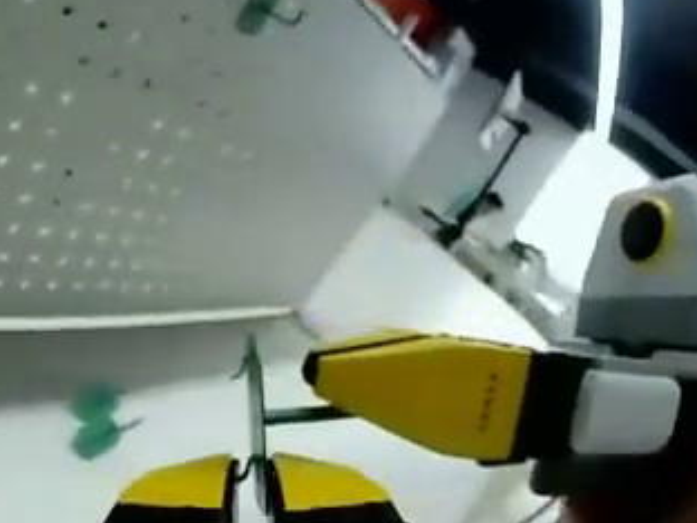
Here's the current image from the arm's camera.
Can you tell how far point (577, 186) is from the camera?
Approx. 497.0 centimetres.
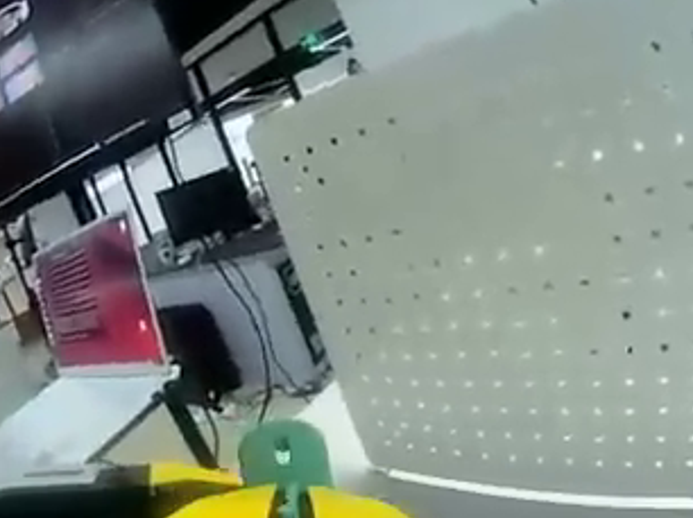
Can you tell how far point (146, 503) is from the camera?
Approx. 16.5 centimetres.
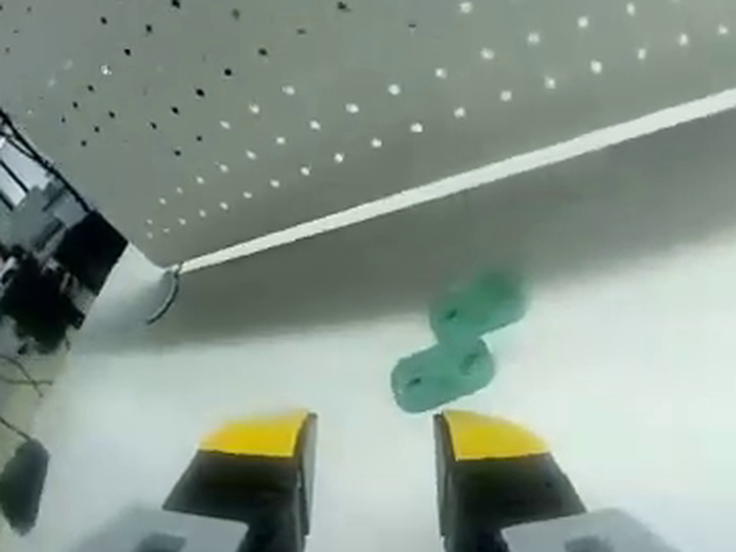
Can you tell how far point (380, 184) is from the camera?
Approx. 26.3 centimetres.
